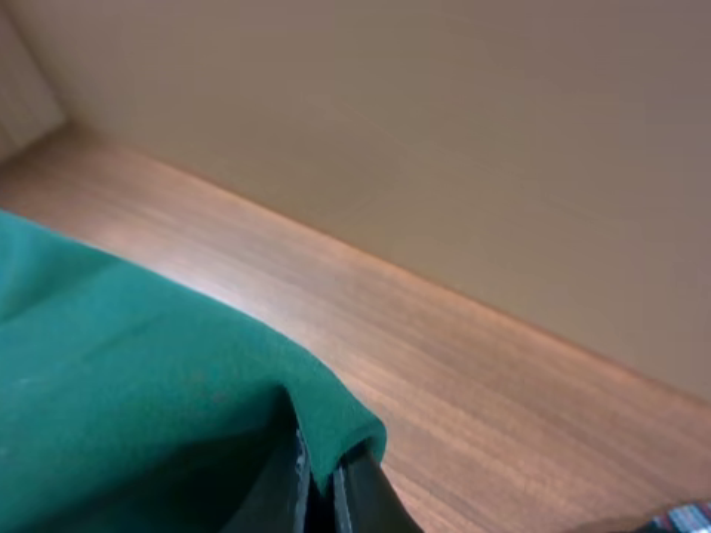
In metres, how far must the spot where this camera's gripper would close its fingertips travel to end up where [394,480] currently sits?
0.422

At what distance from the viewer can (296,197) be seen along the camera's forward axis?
65.9 cm

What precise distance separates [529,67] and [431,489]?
0.384 metres

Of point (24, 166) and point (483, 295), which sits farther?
point (24, 166)

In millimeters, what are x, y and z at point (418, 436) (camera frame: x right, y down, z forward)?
(65, 176, 502)

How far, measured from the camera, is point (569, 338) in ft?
1.829

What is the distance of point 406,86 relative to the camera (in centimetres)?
43.5

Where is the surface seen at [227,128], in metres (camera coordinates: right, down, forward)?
(-0.172, -0.186, 0.634)

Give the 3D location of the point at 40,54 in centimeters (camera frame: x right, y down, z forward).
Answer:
(-53.3, -36.0, 77.7)

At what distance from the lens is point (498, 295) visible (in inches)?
22.56

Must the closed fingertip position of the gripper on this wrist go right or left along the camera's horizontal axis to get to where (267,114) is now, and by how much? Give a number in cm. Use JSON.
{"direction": "left", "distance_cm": 10.1}

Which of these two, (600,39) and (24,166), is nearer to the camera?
(600,39)

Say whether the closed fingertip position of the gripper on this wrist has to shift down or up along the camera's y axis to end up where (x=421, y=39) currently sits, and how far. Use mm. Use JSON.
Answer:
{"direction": "up", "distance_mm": 220}

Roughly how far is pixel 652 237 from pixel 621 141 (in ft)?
0.311

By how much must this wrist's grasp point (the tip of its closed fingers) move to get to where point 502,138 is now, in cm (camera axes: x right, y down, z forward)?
(13.1, -14.5, 32.4)

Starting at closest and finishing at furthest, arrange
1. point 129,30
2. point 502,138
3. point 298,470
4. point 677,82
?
point 298,470 → point 677,82 → point 502,138 → point 129,30

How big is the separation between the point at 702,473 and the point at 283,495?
556mm

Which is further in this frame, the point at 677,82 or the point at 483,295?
the point at 483,295

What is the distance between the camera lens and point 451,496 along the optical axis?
464 millimetres

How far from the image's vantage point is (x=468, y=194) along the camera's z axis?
1.598ft

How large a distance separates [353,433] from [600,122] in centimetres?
36.1

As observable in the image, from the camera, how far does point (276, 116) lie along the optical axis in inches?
22.21

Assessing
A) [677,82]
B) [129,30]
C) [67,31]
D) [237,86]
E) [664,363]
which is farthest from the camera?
[67,31]

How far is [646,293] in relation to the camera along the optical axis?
1.491 feet

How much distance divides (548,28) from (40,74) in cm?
87.7

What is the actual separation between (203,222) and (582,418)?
0.553 meters

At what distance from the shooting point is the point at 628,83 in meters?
0.335
